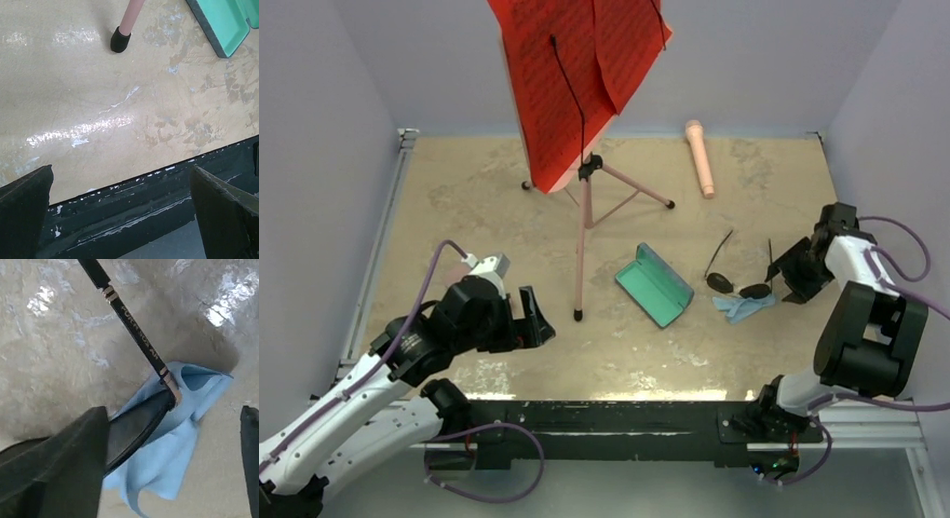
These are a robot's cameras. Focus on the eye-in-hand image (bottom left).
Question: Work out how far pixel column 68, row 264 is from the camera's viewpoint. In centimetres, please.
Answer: That's 16.4 centimetres.

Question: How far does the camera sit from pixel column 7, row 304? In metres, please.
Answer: Roughly 0.188 metres.

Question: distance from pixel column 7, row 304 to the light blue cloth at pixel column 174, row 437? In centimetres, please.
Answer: Roughly 9.6 centimetres in a straight line.

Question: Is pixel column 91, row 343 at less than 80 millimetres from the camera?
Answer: No.

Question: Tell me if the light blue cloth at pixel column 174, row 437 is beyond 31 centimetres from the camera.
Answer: No.

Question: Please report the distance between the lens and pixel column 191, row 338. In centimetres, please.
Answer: Its depth is about 17.2 centimetres.

